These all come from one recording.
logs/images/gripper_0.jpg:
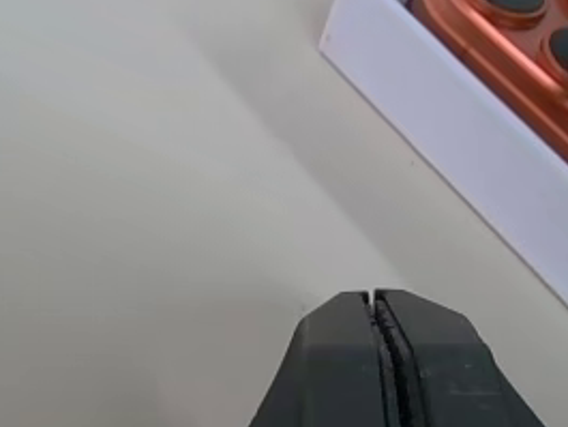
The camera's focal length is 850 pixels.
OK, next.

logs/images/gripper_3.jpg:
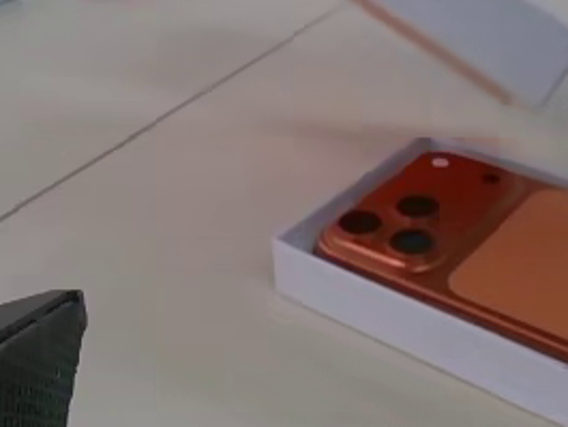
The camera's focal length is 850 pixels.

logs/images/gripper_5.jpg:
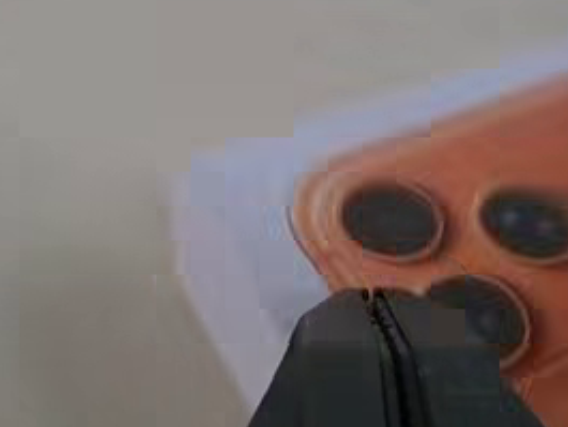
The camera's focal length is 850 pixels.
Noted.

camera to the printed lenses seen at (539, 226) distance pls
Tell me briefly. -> I'd estimate 127mm.
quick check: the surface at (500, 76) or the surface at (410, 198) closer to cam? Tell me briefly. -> The surface at (410, 198), it seems.
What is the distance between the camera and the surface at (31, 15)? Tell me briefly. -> Around 181mm.
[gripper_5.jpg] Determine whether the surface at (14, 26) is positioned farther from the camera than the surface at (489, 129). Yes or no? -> yes
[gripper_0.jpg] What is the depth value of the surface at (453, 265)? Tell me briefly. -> It's 137mm away.
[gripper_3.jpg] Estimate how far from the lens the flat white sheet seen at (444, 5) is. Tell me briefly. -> 287mm.
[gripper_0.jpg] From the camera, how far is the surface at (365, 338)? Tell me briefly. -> Roughly 79mm.
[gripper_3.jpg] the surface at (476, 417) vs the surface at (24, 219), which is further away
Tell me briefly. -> I'd go with the surface at (24, 219).
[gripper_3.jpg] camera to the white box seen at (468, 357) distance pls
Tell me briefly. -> 231mm, roughly.
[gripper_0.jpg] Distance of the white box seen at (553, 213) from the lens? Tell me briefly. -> Its depth is about 134mm.
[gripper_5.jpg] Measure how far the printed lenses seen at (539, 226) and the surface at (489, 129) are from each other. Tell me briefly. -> Approximately 19mm.
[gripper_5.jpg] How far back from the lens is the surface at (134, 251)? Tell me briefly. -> Roughly 140mm from the viewpoint.
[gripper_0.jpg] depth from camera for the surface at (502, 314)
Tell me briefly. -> It's roughly 134mm from the lens.
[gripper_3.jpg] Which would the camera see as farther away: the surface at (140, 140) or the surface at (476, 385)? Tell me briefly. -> The surface at (140, 140) is further away.
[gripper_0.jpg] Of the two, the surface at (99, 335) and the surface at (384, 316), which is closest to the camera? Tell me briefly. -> The nearer one is the surface at (384, 316).
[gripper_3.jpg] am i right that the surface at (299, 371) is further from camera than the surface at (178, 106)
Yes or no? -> no
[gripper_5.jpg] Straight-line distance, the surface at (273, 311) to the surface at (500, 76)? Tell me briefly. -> I'd say 64mm.
